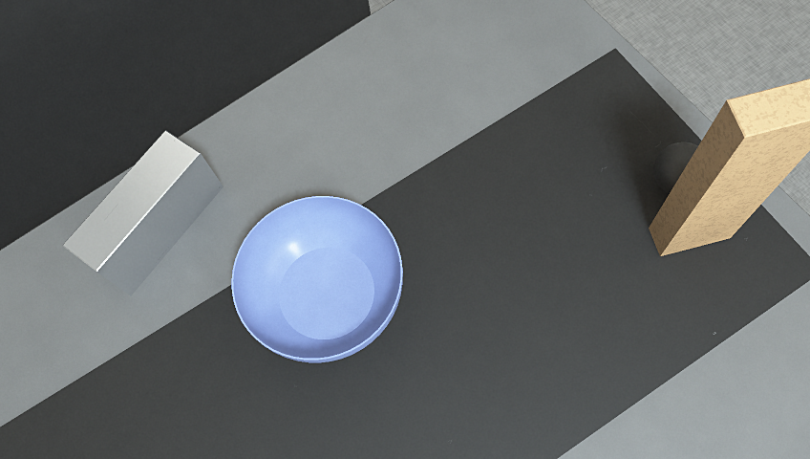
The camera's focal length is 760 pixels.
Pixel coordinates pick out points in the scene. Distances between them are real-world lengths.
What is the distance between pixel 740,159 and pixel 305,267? 30.6 cm.
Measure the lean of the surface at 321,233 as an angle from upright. 47°.
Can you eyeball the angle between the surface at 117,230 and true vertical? 90°.
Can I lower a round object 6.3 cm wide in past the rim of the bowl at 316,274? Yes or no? Yes.
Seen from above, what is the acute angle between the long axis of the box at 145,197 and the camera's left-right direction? 55°.
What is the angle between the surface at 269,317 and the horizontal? 43°.
